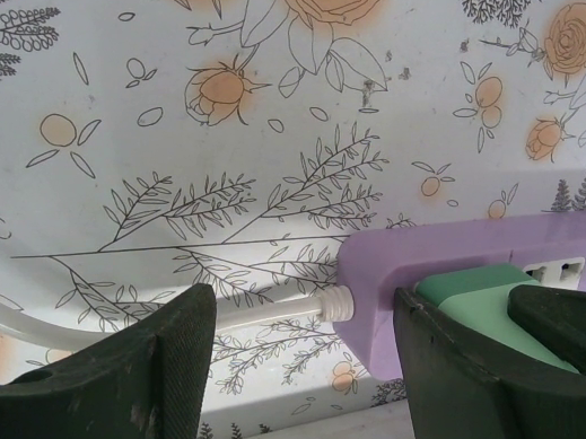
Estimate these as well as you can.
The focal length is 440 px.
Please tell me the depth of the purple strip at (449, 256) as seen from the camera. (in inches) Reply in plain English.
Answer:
It's 6.0 in away.
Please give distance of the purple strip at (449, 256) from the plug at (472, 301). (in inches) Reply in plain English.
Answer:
It's about 1.0 in.
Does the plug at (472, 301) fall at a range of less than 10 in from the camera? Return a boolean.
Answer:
True
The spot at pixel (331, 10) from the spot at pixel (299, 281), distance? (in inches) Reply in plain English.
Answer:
Around 3.8 in, point to point.
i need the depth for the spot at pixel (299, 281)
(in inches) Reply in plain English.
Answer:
Around 6.8 in.
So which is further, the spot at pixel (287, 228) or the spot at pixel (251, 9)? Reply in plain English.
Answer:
The spot at pixel (287, 228), by depth.
